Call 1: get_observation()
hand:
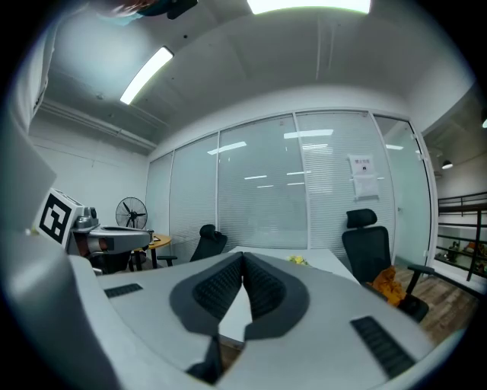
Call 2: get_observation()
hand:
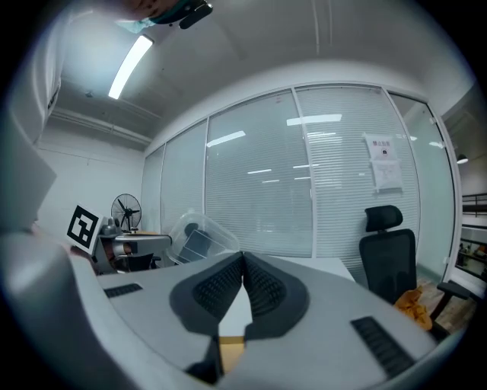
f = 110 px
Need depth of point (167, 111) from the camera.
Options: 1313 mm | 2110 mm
2110 mm

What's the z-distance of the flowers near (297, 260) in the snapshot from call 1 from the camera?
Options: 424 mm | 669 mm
669 mm

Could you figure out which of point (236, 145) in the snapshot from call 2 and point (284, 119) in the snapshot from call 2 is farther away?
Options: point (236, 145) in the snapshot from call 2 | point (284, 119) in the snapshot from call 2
point (236, 145) in the snapshot from call 2

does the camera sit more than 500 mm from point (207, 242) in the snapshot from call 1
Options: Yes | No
Yes

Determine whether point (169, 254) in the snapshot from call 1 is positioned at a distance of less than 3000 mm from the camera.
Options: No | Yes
Yes

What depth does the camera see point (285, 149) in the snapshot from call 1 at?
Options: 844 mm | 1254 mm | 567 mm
1254 mm

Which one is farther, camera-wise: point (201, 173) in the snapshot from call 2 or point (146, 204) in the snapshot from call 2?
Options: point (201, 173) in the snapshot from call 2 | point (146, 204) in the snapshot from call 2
point (146, 204) in the snapshot from call 2

